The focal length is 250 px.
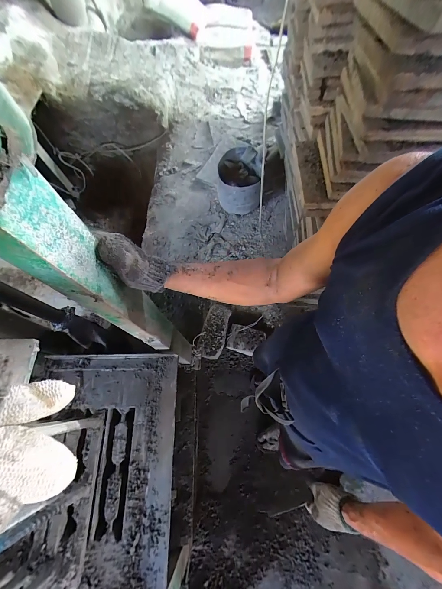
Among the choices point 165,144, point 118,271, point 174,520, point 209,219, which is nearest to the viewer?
point 118,271

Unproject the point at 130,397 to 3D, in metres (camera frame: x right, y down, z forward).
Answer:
(-0.257, 0.292, 0.694)

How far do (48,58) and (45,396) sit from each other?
8.463 feet

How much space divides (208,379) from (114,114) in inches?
71.67

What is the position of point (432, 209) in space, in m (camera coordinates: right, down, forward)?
(0.173, -0.070, 0.201)

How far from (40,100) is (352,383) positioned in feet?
7.410

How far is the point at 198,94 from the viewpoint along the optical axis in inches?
71.88

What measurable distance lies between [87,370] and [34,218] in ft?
1.986

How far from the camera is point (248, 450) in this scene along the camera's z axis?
119.5 cm

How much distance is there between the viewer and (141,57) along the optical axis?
170.4 centimetres

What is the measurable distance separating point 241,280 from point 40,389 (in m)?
0.352

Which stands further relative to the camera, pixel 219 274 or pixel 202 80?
pixel 202 80

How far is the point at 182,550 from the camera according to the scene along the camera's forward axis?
0.788 metres

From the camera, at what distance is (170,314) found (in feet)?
4.815

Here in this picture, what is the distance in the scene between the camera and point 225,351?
4.355 feet

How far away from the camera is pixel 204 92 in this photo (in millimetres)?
1832

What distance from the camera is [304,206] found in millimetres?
763

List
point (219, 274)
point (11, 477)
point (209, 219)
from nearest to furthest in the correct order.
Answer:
point (11, 477), point (219, 274), point (209, 219)

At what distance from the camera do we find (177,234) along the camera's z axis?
5.045ft

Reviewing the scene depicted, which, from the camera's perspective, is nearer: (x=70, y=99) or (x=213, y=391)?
(x=213, y=391)

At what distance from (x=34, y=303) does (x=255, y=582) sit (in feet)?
4.524

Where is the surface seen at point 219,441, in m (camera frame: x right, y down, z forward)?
(-0.007, 0.723, 1.206)

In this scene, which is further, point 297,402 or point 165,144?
point 165,144
